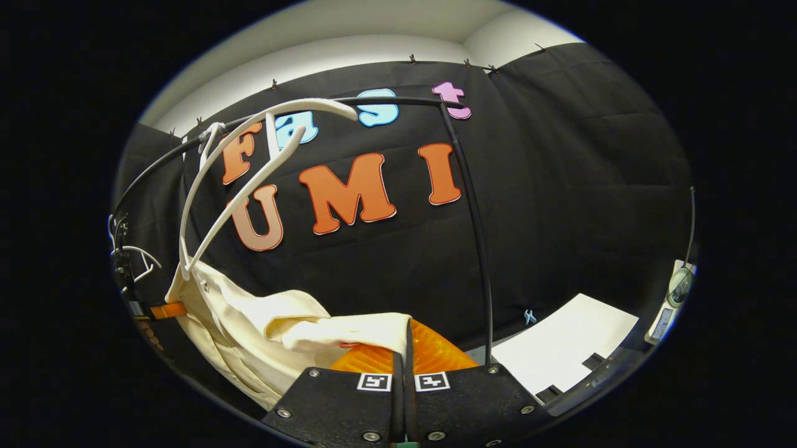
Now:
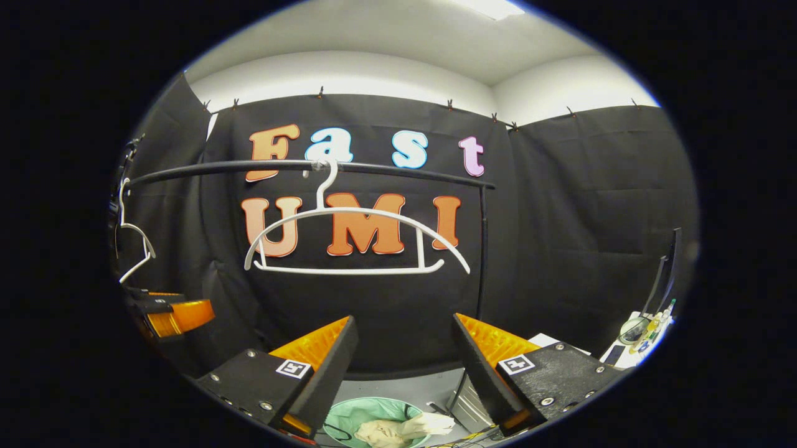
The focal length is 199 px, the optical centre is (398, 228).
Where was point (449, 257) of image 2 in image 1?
[453, 211]
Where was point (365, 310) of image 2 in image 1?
[372, 289]
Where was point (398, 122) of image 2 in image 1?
[359, 85]
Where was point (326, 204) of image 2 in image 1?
[300, 182]
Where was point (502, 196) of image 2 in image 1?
[501, 137]
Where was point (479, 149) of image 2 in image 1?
[459, 92]
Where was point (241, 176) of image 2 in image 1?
[219, 182]
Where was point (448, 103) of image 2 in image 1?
[410, 58]
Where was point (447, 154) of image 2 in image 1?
[421, 103]
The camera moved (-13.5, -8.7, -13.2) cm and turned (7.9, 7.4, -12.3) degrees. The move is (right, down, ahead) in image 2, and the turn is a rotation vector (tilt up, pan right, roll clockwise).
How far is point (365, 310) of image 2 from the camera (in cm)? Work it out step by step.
Same point in image 1: (372, 289)
Lens distortion: too large to triangulate
Depth by eye ≈ 94.2 cm
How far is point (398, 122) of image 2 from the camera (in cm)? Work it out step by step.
Same point in image 1: (359, 85)
Lens distortion: too large to triangulate
Depth by eye ≈ 95.4 cm
